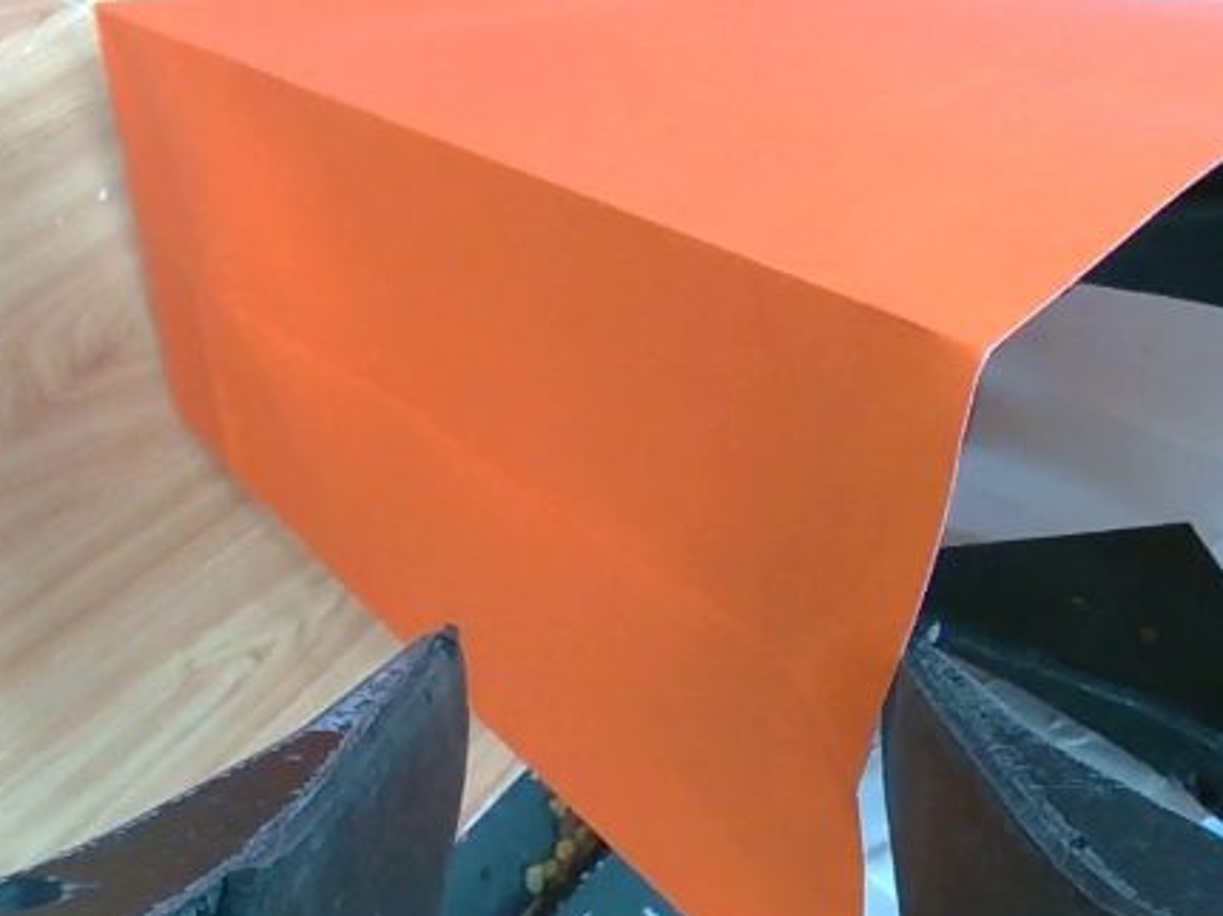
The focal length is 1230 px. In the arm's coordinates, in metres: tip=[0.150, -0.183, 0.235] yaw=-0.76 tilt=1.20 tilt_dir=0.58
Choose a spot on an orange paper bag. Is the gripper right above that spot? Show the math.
Orange paper bag: pixel (615, 229)
Spot straight below the gripper: (264, 744)
Error right in the picture ≈ -0.009 m, after correcting for the viewing angle (in raw pixels, the point is right of the landing spot)
Error up in the picture ≈ 0.055 m
Picture right, in the arm's axes = (cos(yaw), sin(yaw)) = (cos(-0.76), sin(-0.76)) = (0.725, -0.689)
Picture up, in the arm's axes = (-sin(yaw), cos(yaw)) = (0.689, 0.725)
Move = error right × picture right + error up × picture up = -0.009 × (0.725, -0.689) + 0.055 × (0.689, 0.725) = (0.031, 0.046) m
Goal = tip + move = (0.150, -0.183) + (0.031, 0.046) = (0.181, -0.137) m
Length of the move = √(0.031² + 0.046²) = 0.055 m
Lined up (within 0.02 m)? 0.055 ≥ 0.02, so no
